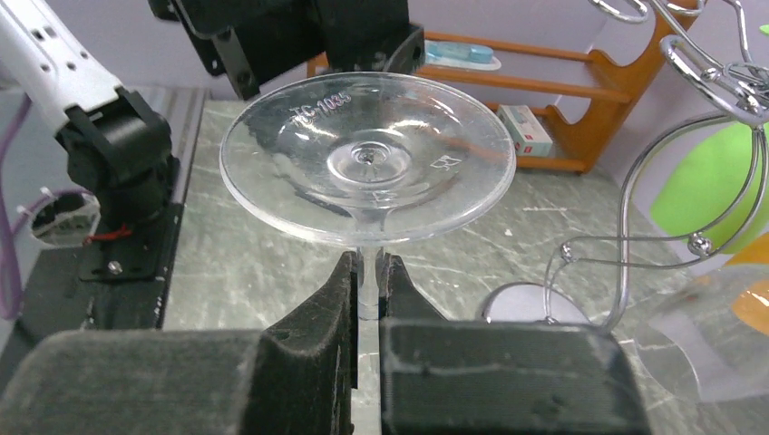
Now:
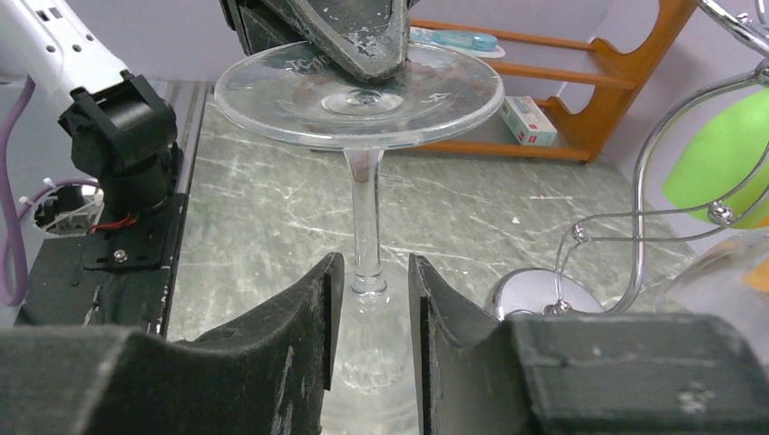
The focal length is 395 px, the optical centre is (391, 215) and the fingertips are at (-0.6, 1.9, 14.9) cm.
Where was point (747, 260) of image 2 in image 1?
[722, 295]
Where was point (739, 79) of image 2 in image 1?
[718, 114]
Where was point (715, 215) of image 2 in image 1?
[694, 246]
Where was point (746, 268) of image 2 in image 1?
[726, 300]
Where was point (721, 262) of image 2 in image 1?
[698, 294]
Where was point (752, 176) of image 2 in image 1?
[732, 208]
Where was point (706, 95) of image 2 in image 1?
[687, 128]
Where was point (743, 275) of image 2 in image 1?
[723, 305]
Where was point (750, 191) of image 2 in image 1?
[729, 224]
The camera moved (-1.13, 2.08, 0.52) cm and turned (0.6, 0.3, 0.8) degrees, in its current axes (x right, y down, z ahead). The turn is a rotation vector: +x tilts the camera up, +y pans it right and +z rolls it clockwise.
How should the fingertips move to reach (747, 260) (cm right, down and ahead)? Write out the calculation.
Match in image 1: (722, 295)
Lens distortion: small
Corrected for the turn = (722, 295) rotated by (-0.6, -0.3, -0.8) degrees = (720, 294)
Parallax in y = 294 - 260 = 34 px
Pixels from centre = 294 - 215 = 79 px
Depth = (focal length × move down - pixels from centre × move ahead) / parallax = (395 × 2.08 - 79 × 0.52) / 34 = (821.6 - 41.08) / 34 = 780.52 / 34 = 23.0 cm
Right of the camera ≈ 21.0 cm
Down from the camera ≈ 2.7 cm
From the fingertips = (right, down, depth) - fingertips = (21.0, 2.7, 23.0) - (-0.6, 1.9, 14.9) = (21.6, 0.8, 8.1) cm
Between the fingers? no
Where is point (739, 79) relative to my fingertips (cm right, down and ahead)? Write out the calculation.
Match in image 1: (718, 114)
Lens distortion: small
Corrected for the turn = (718, 114) rotated by (-0.6, -0.3, -0.8) degrees = (712, 114)
Parallax in y = 114 - 79 = 35 px
Pixels from centre = 114 - 215 = -101 px
Depth = (focal length × move down - pixels from centre × move ahead) / parallax = (395 × 2.08 - (-101) × 0.52) / 35 = (821.6 - (-52.52)) / 35 = 874.12 / 35 = 25.0 cm
Right of the camera ≈ 22.3 cm
Down from the camera ≈ -8.8 cm
From the fingertips = (right, down, depth) - fingertips = (22.3, -8.8, 25.0) - (-0.6, 1.9, 14.9) = (22.9, -10.7, 10.1) cm
Between the fingers? no
